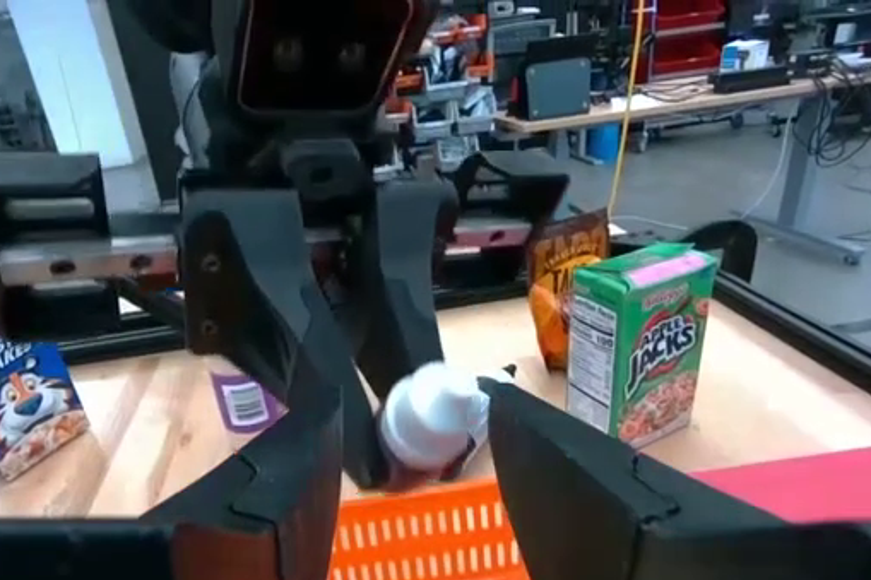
how far left right up down to get on the orange basket seen at (423, 550)
Answer in centimetres. A rough figure will do. Use a full sentence.
To point right at the orange basket seen at (423, 550), I need to shift 2 centimetres right and 16 centimetres down.
tcp to the orange basket seen at (423, 550) along the approach axis, how far
Answer in centimetres. A rough figure will do. Use a full sentence.
Along the gripper's pointing direction, the orange basket seen at (423, 550) lies ahead of the fingertips by 12 centimetres.
camera to the tiny bottle seen at (432, 421) distance pls
Answer in centimetres. A rough figure will do. Use a full sentence.
Seen from the camera, the tiny bottle seen at (432, 421) lies at a depth of 11 centimetres.
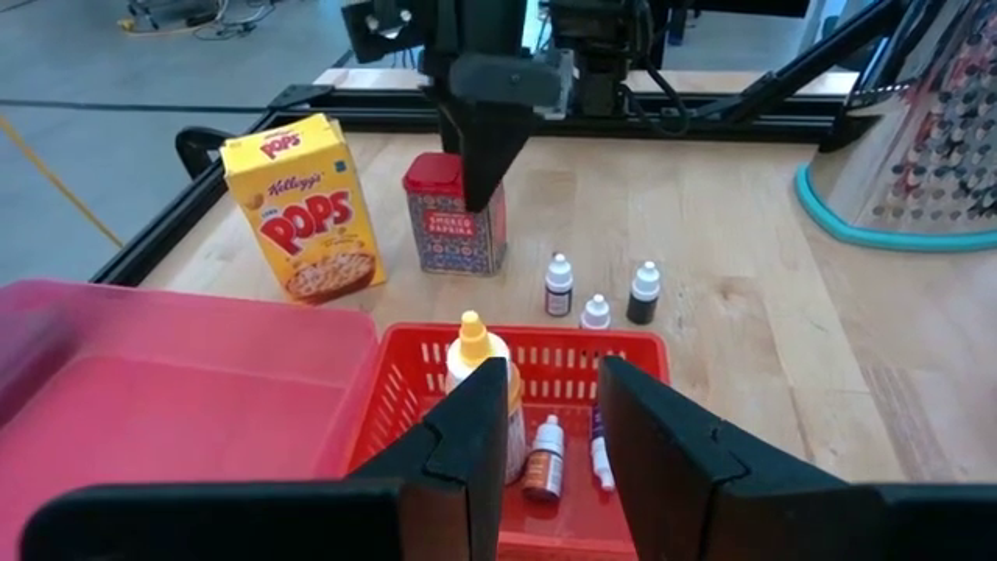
how far left right up down to get on the yellow cereal box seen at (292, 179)
Answer in centimetres. A rough figure will do. Use a full sentence.
To point right at the yellow cereal box, I need to shift 14 centimetres left and 1 centimetre up.
tcp to the yellow cereal box along the approach axis, how far
Answer in centimetres. A rough figure will do. Use a full sentence.
Along the gripper's pointing direction, the yellow cereal box lies ahead of the fingertips by 21 centimetres.
camera to the yellow-capped bottle distance pls
Answer in centimetres. A rough figure will do. Use a full sentence.
Seen from the camera, the yellow-capped bottle lies at a depth of 21 centimetres.
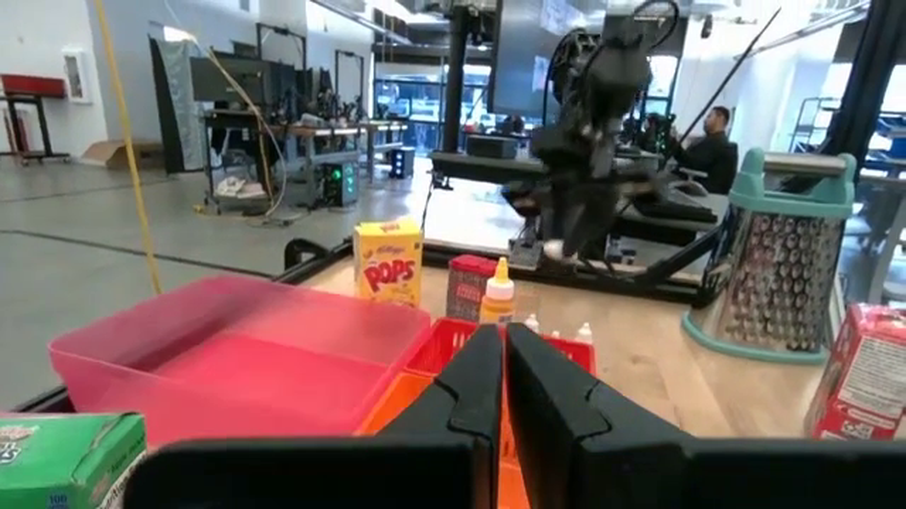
tcp to the orange basket seen at (450, 331) along the approach axis, how far
Answer in centimetres. A rough figure will do. Use a full sentence.
Along the gripper's pointing direction, the orange basket seen at (450, 331) lies ahead of the fingertips by 30 centimetres.
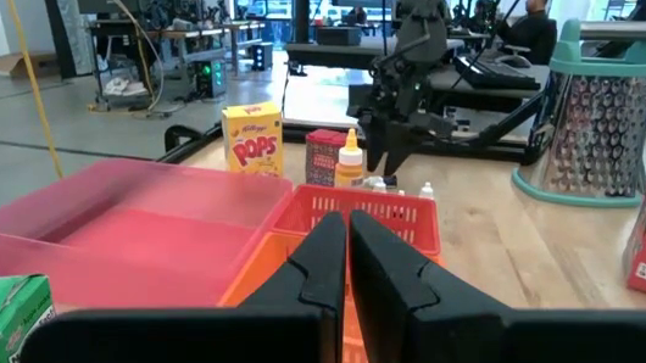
tcp to the orange basket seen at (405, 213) along the approach axis, how far
Answer in centimetres. A rough figure will do. Use a full sentence.
Along the gripper's pointing direction, the orange basket lies ahead of the fingertips by 28 centimetres.
